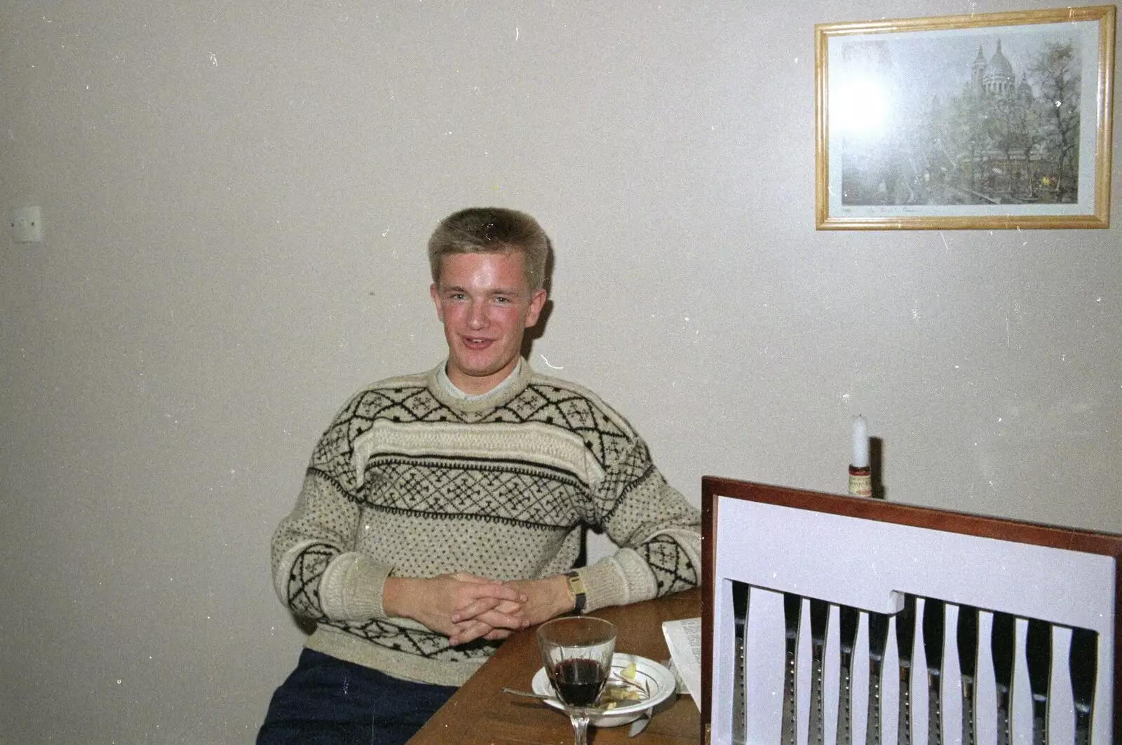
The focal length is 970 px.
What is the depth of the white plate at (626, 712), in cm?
112.1
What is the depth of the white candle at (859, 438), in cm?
98.9
